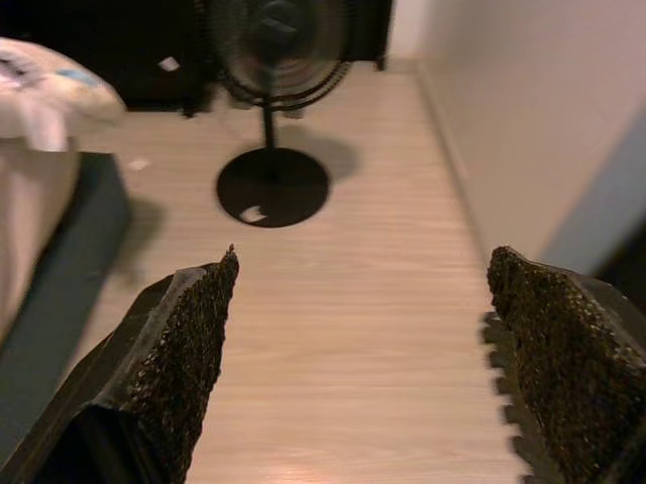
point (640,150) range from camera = 54.5cm.
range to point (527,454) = 72.0cm.
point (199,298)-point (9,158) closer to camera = Point (199,298).
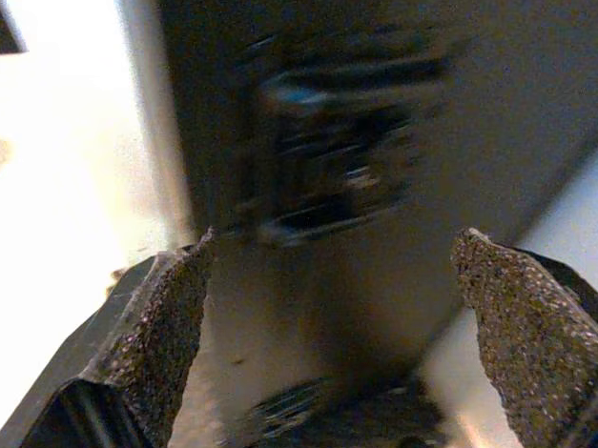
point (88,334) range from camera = 6.7cm.
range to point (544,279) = 7.5cm.
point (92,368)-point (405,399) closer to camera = Point (92,368).
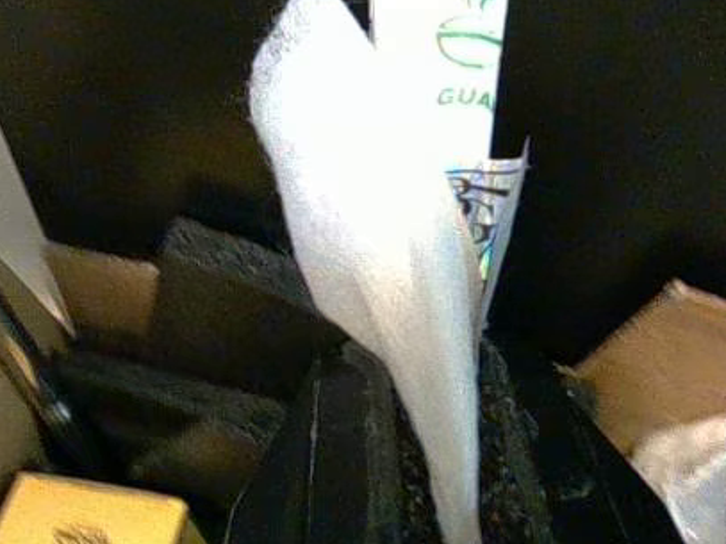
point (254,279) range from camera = 34.4cm.
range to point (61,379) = 42.5cm.
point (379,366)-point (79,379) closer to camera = Point (379,366).
